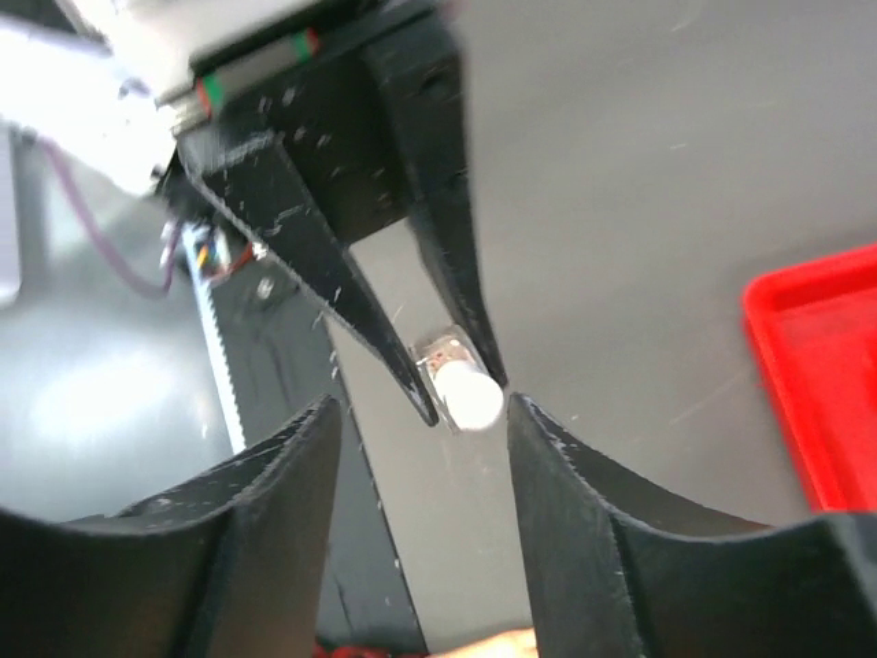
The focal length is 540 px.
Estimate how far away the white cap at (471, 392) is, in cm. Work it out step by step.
Physical size ≈ 1.7 cm
Edge pixels: (446, 407), (494, 380)
Size in the image = √((494 − 446)² + (407 − 380)²) = 55 px
Depth = focal length × physical size ÷ size in the image = 540 × 1.7 ÷ 55 = 16.7 cm
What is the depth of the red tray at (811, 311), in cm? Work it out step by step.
Physical size ≈ 18.3 cm
Edge pixels: (810, 262), (810, 502)
Size in the image = 502 − 262 = 240 px
Depth = focal length × physical size ÷ size in the image = 540 × 18.3 ÷ 240 = 41.2 cm
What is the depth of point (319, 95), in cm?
13.1
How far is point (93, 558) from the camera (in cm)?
4.4
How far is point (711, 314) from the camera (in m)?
0.463
